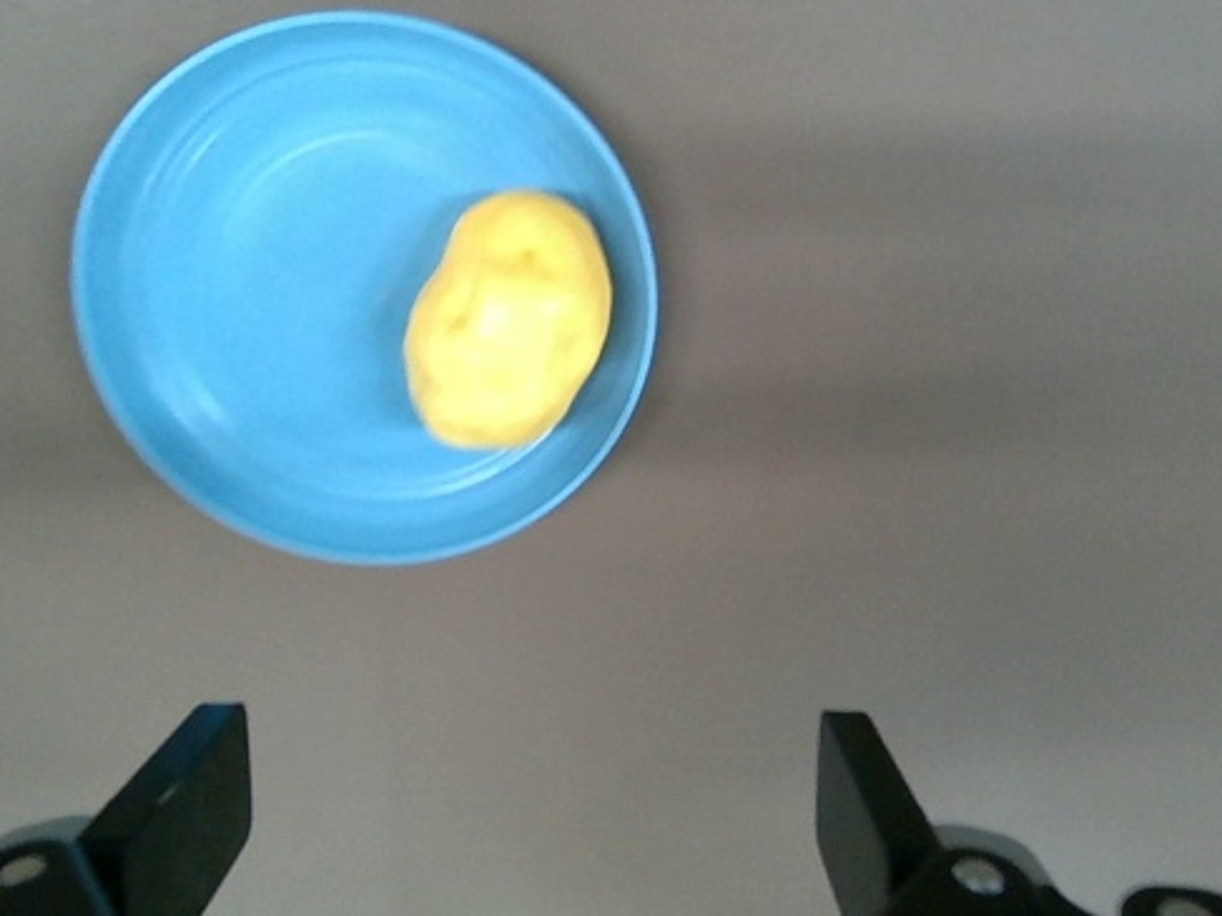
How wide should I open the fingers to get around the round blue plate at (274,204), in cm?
It's about 20.0 centimetres across.
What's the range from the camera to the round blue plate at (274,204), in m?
It's 0.344 metres away.
